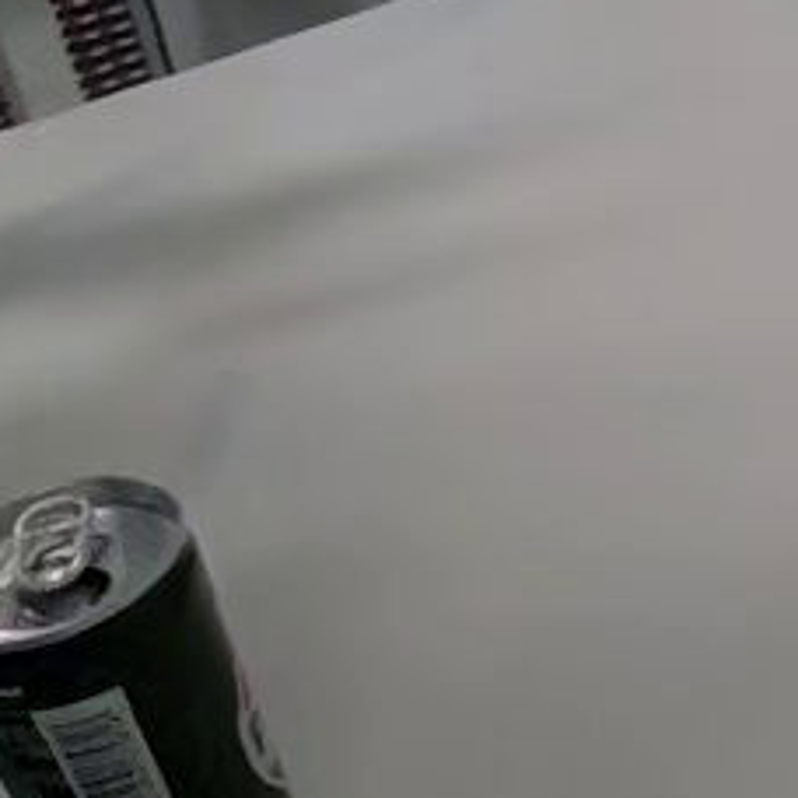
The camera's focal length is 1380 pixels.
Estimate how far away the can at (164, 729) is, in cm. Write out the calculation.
Physical span ≈ 4.8 cm
Edges: (16, 797), (249, 691)
Span in pixels = sqrt((249 - 16)^2 + (797 - 691)^2) = 256 px
Distance from the camera = focal length * physical span / span in pixels = 1380 * 4.8 / 256 = 25.9 cm
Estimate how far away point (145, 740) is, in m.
0.250
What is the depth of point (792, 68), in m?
0.694
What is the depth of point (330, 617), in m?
0.398
